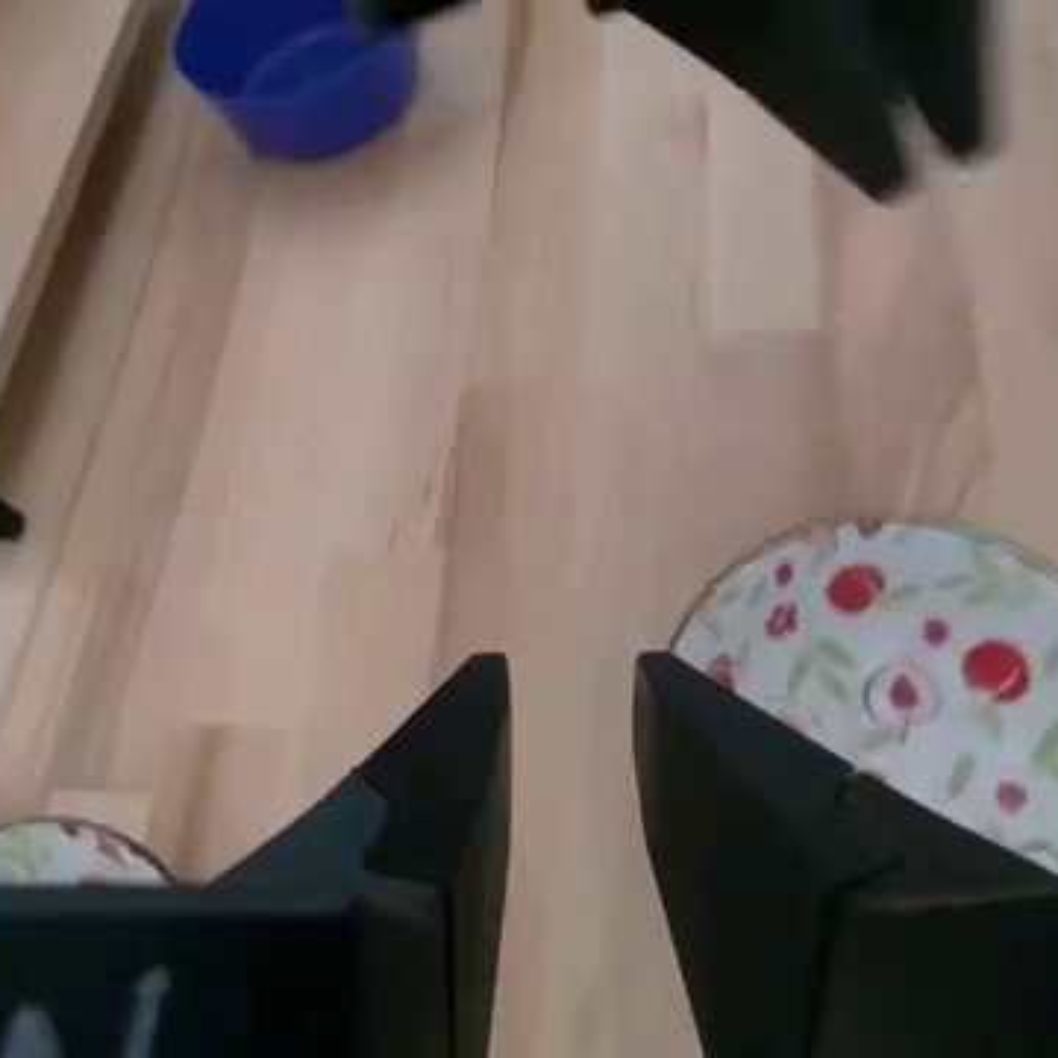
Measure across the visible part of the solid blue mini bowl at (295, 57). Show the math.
Actual size ≈ 11.0 cm
Edges: (189, 80), (418, 80)
Apparent size = 418 − 189 = 229 px
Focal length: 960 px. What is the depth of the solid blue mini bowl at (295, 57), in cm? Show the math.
Distance = focal length × actual size ÷ apparent size = 960 × 11.0 ÷ 229 = 46.1 cm
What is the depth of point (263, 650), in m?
0.35
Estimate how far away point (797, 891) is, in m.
0.06
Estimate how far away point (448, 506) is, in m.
0.36
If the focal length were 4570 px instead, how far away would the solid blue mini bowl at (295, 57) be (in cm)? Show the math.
Distance = focal length × actual size ÷ apparent size = 4570 × 11.0 ÷ 229 = 219.5 cm
